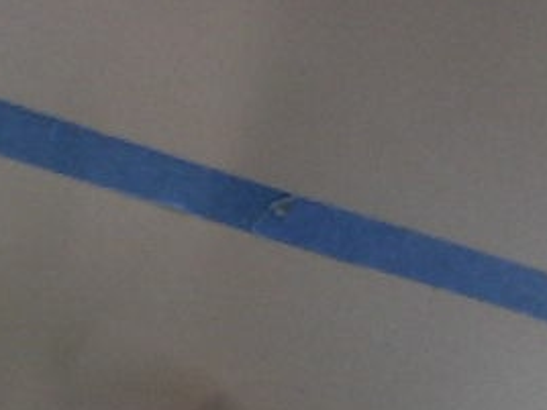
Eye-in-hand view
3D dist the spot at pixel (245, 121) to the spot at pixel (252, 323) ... 1.6 inches.
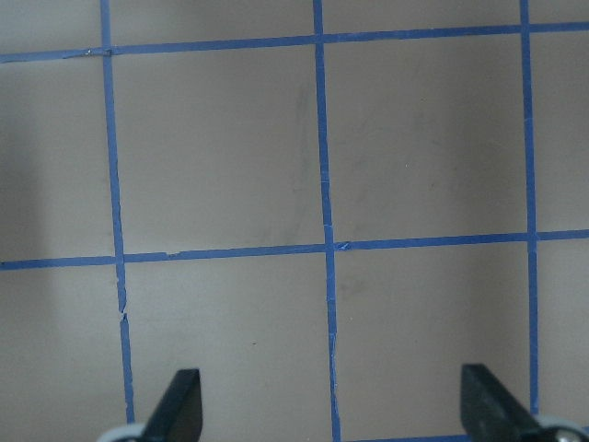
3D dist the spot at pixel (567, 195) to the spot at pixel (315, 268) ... 11.9 inches.
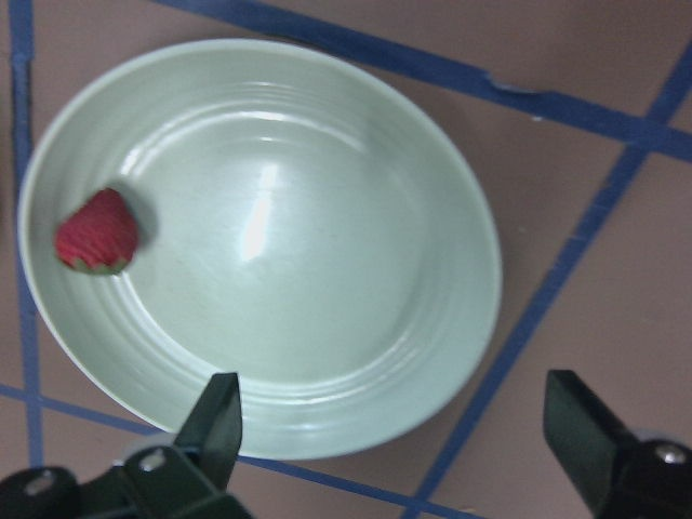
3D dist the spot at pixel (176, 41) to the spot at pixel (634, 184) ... 7.0 inches.
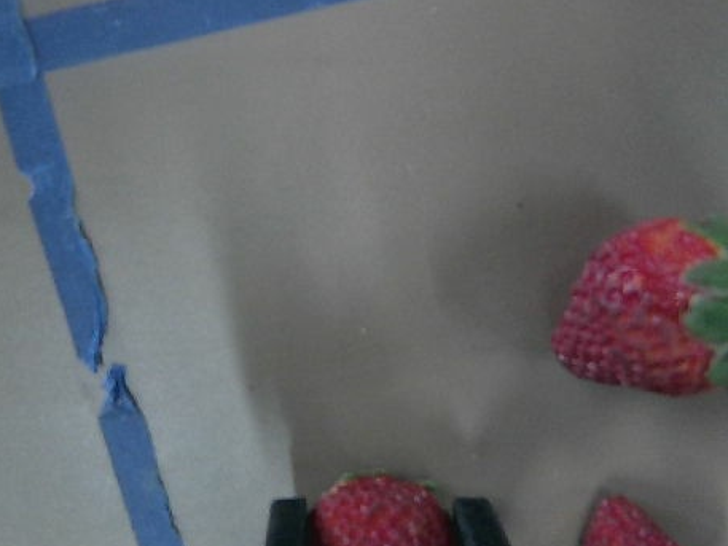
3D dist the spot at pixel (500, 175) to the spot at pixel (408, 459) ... 2.5 inches.
